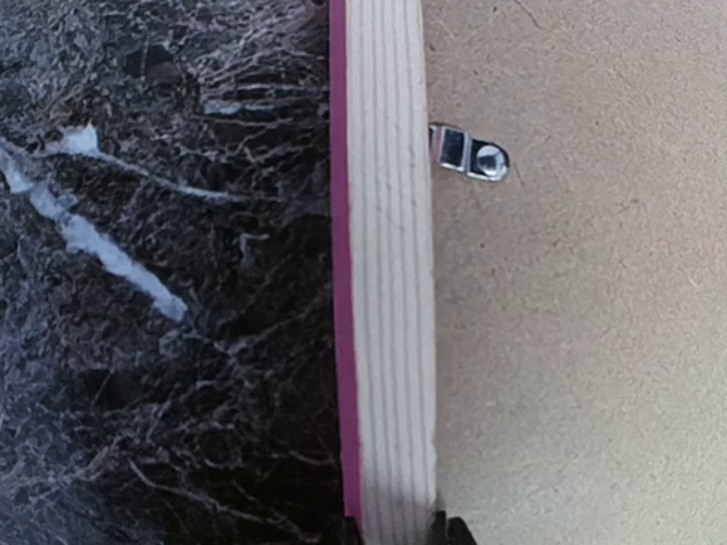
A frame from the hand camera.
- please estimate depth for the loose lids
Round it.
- No loose lids in view, so I can't say.
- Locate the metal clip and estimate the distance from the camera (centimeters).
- (470,157), 10 cm
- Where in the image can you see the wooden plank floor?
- I can't answer that: there isn't a wooden plank floor in the photo.
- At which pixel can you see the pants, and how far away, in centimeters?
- I can't see the pants here.
